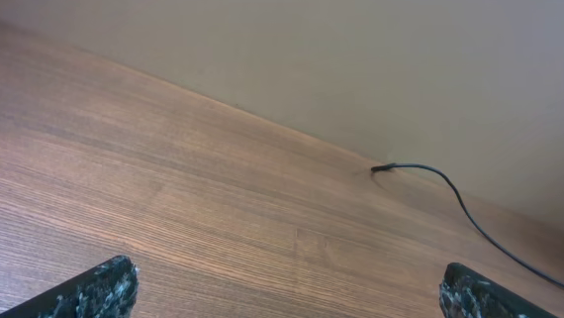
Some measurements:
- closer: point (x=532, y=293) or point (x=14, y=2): point (x=532, y=293)
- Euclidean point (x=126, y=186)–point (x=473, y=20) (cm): 57.9
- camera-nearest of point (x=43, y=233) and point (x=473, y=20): point (x=43, y=233)
